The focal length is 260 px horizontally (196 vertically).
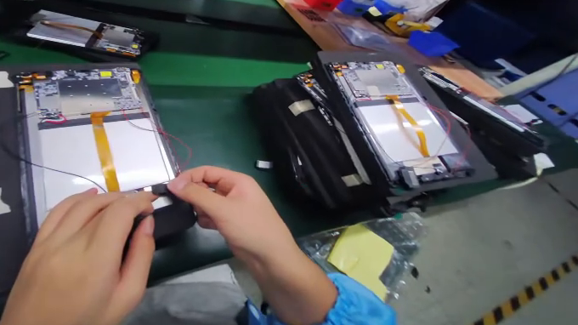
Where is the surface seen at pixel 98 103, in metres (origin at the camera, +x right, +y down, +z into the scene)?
(-0.188, -0.071, 0.223)

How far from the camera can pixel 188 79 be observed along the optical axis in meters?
0.47

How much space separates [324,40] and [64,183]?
1.13 meters

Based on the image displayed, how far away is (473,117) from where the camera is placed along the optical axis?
0.46 meters

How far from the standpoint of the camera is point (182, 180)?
23.1 centimetres

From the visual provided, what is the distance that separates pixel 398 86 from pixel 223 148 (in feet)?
0.94

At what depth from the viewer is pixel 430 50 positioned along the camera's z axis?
39.00 inches

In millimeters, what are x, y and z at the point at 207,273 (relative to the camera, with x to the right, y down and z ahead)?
(-118, 200, 428)

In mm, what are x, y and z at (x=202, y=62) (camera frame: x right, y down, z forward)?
(-171, -267, 483)

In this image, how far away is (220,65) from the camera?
1.640 ft

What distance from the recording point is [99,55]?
1.164 feet

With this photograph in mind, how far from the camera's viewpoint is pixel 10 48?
11.42 inches

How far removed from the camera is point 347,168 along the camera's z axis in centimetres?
37.7

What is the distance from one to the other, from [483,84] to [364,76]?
0.94 meters

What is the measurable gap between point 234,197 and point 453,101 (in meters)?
0.41

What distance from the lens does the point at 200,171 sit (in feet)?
0.84
